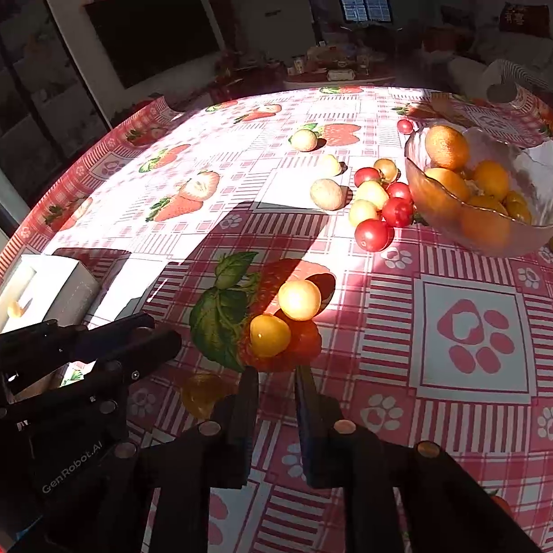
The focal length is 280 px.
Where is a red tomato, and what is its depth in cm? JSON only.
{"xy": [372, 234], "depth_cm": 15.1}
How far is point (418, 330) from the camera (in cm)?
12.9
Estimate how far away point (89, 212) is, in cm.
33.2
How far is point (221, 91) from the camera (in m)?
2.294
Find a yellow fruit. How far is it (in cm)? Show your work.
Location: (299, 297)
Opposite edges: (278, 302), (321, 298)
Size in pixels = sqrt((321 - 278)**2 + (302 - 298)**2) = 43 px
Real size ~ 2.1 cm
Distance = focal length * real size / size in pixels = 280 * 2.1 / 43 = 13.7 cm
